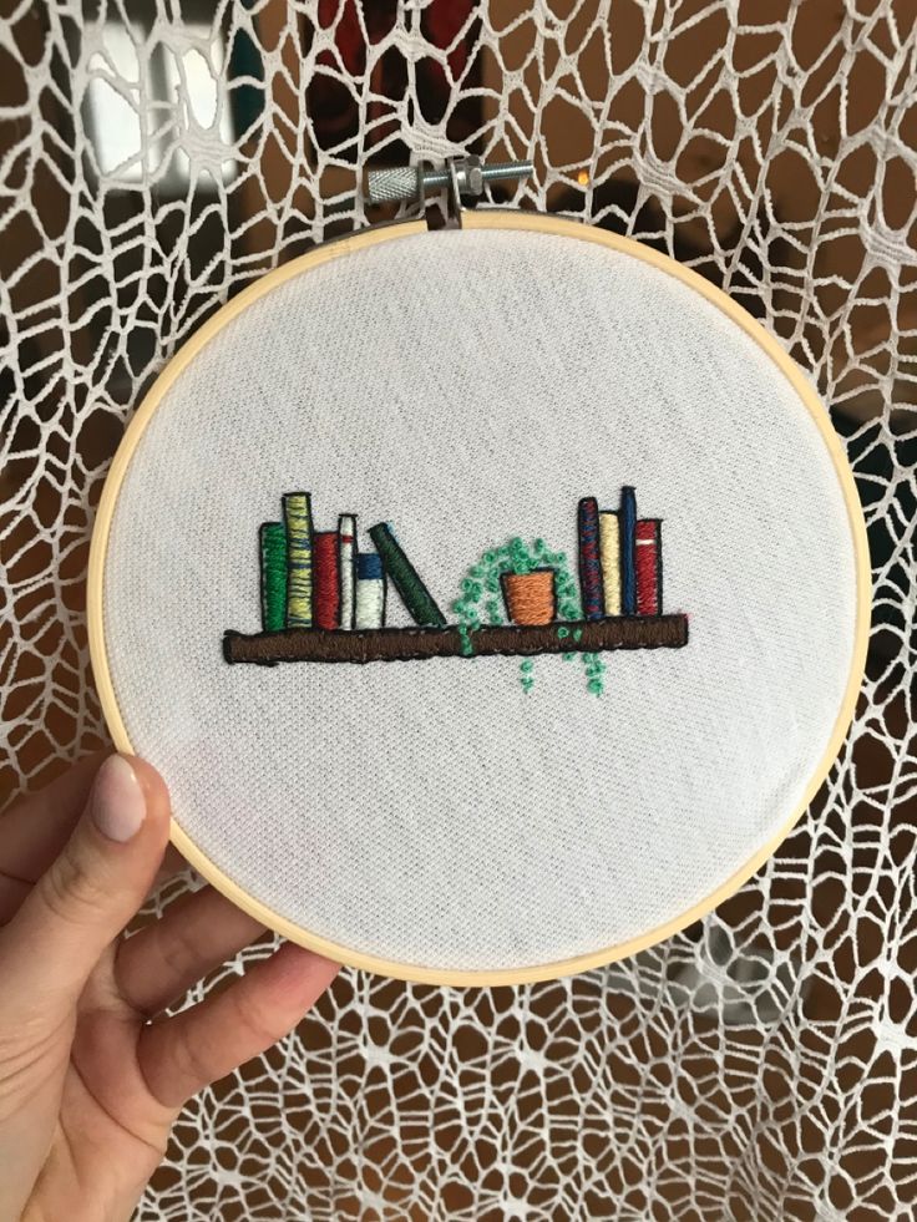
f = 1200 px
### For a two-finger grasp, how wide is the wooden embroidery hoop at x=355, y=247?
roughly 16 centimeters

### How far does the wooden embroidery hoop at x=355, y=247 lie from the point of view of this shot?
roughly 24 centimeters

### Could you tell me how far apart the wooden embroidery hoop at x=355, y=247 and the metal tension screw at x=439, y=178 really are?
roughly 2 centimeters

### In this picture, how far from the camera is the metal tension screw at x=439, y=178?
roughly 24 centimeters

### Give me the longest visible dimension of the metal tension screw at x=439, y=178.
roughly 3 centimeters

